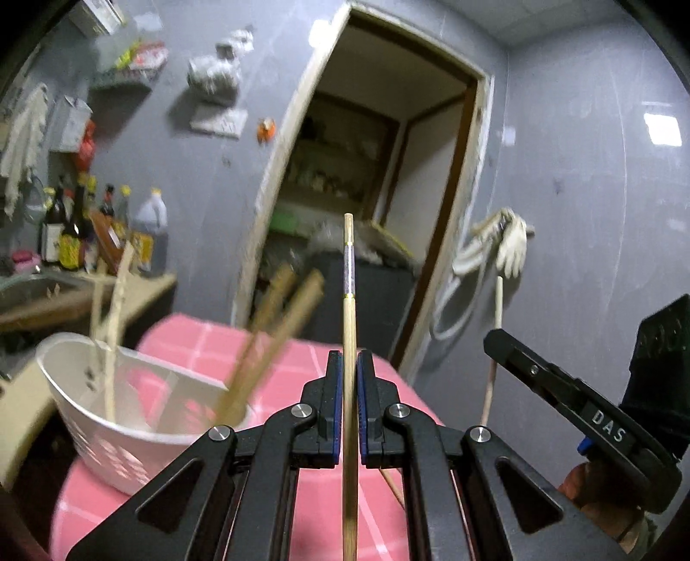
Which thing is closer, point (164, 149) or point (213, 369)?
point (213, 369)

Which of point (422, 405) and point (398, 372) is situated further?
point (398, 372)

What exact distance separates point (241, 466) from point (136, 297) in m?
0.623

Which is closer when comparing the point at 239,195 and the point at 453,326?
the point at 239,195

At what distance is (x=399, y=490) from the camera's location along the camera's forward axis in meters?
0.243

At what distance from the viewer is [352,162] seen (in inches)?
79.23

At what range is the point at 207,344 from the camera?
1.342 feet

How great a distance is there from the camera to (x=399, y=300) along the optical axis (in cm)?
142.9

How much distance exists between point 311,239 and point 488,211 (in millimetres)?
926

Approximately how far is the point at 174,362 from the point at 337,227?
3.881 ft

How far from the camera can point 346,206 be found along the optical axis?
6.934 ft

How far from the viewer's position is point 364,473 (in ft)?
0.862

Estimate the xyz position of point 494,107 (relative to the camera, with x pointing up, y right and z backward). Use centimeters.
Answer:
(83.1, 66.8, -84.0)

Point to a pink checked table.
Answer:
(392, 392)

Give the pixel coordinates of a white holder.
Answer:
(130, 436)

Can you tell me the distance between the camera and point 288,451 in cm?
6.1

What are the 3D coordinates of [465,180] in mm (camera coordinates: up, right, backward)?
(451, 486, -936)

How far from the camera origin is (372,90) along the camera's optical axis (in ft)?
5.595

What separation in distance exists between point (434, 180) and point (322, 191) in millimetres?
943
